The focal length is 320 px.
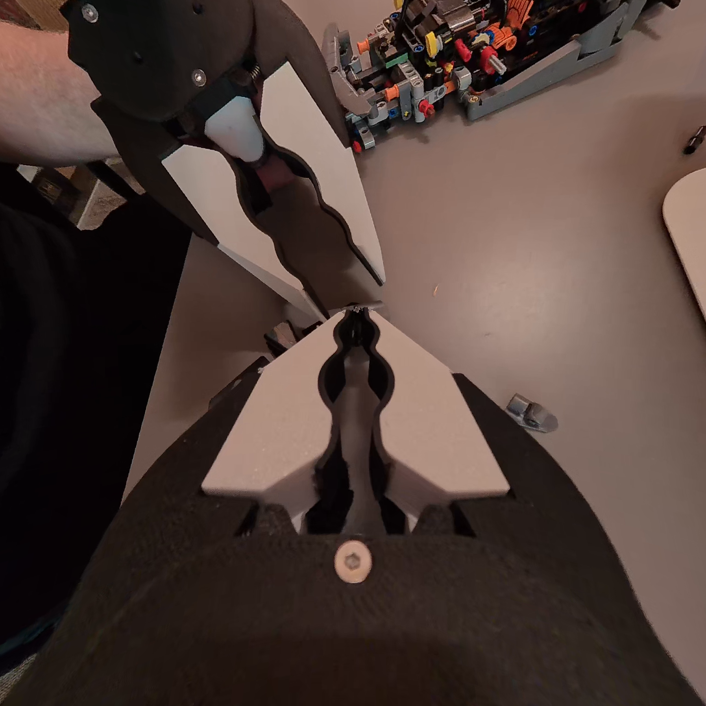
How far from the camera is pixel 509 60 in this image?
0.211 meters

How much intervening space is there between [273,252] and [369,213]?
0.050 m

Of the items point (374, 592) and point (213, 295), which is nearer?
point (374, 592)

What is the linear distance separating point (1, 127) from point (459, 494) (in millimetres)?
381

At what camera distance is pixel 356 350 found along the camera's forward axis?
0.184 m

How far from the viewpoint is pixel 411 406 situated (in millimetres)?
83

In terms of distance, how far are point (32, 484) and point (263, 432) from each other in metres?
0.203

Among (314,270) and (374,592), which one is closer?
(374,592)

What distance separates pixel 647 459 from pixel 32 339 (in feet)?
1.069

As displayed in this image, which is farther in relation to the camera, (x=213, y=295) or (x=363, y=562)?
(x=213, y=295)

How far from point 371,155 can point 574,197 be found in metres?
0.137

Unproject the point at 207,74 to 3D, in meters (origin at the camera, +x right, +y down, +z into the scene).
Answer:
(-0.059, -0.114, 0.127)

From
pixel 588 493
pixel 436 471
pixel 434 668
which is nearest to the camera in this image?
pixel 434 668

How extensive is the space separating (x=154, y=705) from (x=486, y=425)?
7.2cm

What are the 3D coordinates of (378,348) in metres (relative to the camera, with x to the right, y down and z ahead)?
(0.008, -0.002, 0.105)

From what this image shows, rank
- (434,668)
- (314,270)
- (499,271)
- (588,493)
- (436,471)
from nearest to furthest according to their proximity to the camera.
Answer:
(434,668) < (436,471) < (588,493) < (499,271) < (314,270)

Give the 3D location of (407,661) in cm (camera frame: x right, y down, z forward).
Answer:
(0.7, 3.9, 4.1)

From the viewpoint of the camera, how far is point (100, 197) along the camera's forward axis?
1.617m

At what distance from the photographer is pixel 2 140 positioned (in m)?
0.241

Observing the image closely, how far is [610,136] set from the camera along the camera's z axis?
7.30 inches

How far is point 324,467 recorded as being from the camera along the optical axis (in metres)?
0.070

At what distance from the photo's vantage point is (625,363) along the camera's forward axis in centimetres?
14.7

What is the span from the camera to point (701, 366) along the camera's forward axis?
0.139 m
